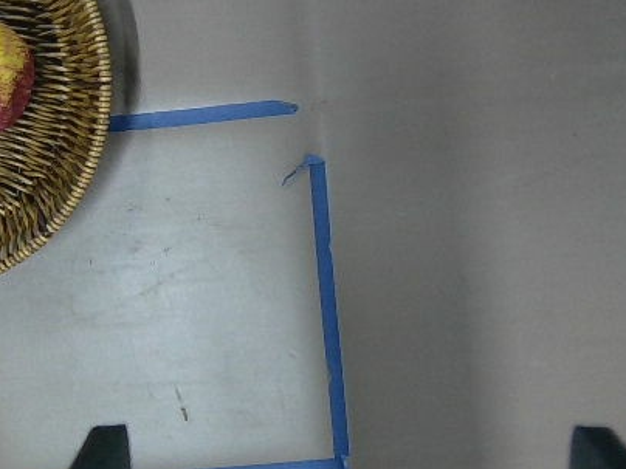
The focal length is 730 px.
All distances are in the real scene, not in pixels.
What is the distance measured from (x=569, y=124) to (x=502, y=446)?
0.697 ft

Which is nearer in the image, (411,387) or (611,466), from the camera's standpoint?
(611,466)

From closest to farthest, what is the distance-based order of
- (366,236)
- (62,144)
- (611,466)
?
(611,466)
(62,144)
(366,236)

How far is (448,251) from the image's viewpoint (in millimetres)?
458

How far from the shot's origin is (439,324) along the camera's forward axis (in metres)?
0.467

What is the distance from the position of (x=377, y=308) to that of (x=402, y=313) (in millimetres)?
16

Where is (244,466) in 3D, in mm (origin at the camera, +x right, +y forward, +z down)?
(-46, 482, 153)

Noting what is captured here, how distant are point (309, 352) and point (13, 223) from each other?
0.200 m

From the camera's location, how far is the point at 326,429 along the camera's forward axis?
0.479 meters

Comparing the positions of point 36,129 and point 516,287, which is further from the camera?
point 516,287

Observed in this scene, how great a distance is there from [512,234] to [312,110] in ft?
0.481

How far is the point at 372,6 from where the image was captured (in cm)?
42.8

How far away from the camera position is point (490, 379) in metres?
0.475

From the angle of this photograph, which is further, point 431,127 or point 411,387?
point 411,387

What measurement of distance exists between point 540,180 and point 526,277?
6.2 cm

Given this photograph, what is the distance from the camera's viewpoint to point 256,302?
0.462 metres

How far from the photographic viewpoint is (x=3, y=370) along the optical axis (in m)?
0.467

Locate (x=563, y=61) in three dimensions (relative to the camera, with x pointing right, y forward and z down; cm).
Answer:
(15.0, 43.7, -10.4)

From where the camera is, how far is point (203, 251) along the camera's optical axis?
45.5 centimetres

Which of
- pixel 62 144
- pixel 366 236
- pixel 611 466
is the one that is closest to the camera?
pixel 611 466

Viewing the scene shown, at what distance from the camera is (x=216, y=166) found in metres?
0.445

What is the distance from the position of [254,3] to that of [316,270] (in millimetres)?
167

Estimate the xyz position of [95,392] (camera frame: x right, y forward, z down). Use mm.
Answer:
(-142, 471, 103)
